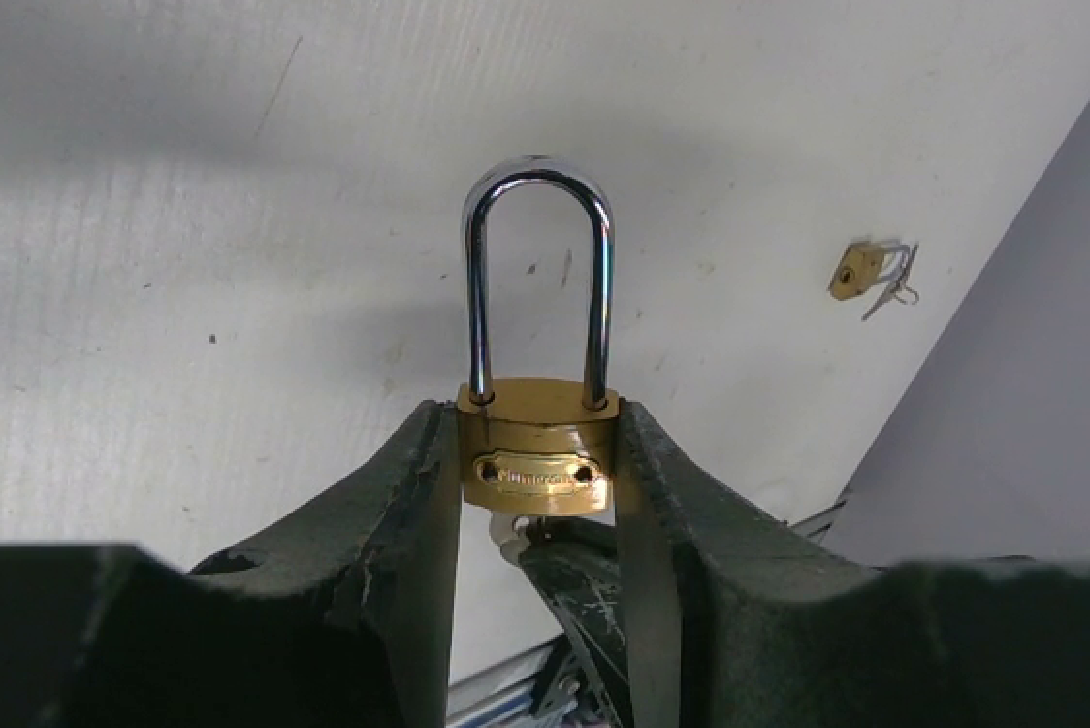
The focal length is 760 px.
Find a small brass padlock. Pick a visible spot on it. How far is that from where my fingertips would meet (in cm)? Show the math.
Where the fingertips would meet: at (540, 414), depth ≈ 14.9 cm
Small brass padlock: at (536, 439), depth ≈ 13.5 cm
Forward = object depth − fingertip depth = 13.5 − 14.9 = -1.4 cm
Right of the fingertips ≈ -0.1 cm
Down from the fingertips ≈ 0.3 cm
Distance = √(forward² + right² + down²) = √((-1.4)² + (-0.1)² + 0.3²) = 1.4 cm
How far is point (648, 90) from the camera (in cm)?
24.1
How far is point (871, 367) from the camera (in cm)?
54.8
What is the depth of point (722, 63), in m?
0.258
